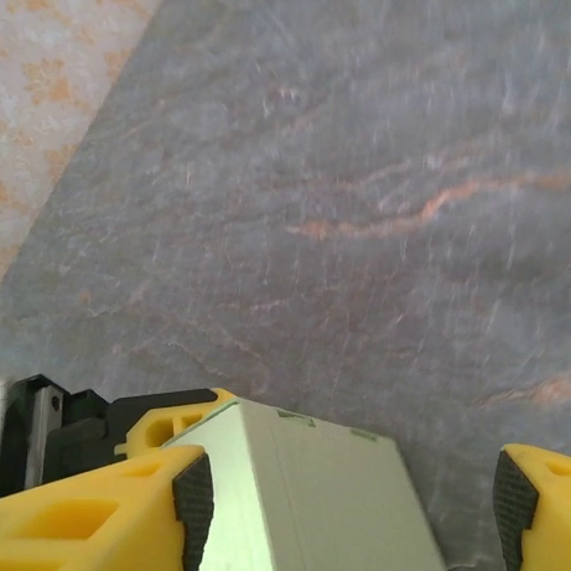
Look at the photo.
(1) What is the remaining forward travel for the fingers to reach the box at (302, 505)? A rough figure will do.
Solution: 0.03 metres
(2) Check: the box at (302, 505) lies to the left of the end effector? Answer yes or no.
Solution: yes
